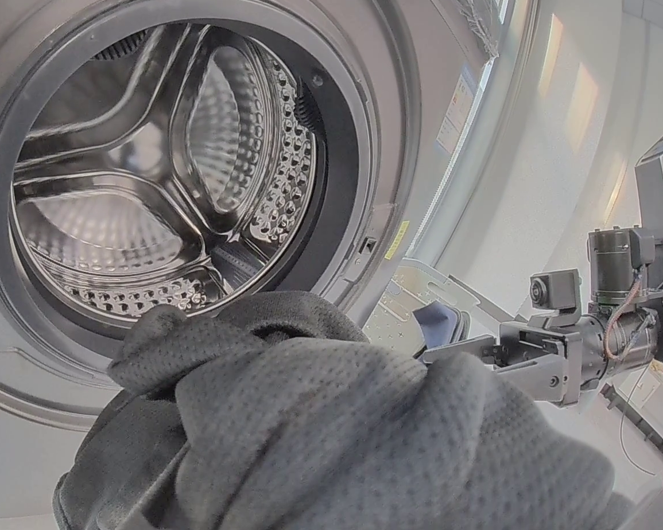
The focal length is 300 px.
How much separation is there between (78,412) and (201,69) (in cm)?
48.3

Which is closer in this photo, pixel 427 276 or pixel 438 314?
pixel 438 314

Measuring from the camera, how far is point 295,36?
164 millimetres

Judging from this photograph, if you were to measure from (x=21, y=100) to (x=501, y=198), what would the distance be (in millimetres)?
2512

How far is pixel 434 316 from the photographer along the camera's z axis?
63.8cm

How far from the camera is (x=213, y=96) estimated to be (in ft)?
1.377

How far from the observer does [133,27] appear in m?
0.099

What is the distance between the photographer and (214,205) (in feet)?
1.691

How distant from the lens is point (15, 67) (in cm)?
6.8

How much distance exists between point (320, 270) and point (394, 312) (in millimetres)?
406

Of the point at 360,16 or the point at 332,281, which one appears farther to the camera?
the point at 332,281

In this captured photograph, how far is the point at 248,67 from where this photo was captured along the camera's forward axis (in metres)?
0.430

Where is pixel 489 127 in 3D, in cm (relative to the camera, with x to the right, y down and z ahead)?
(111.0, -90.0, 189.2)

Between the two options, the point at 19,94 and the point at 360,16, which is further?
the point at 360,16

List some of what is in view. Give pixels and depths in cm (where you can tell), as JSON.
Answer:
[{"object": "garment", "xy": [336, 465]}, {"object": "drum", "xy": [152, 178], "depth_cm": 39.5}]

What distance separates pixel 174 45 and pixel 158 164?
0.602 ft

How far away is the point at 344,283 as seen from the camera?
0.370 meters

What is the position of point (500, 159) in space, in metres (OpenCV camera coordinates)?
(1.264, -0.746, 2.073)
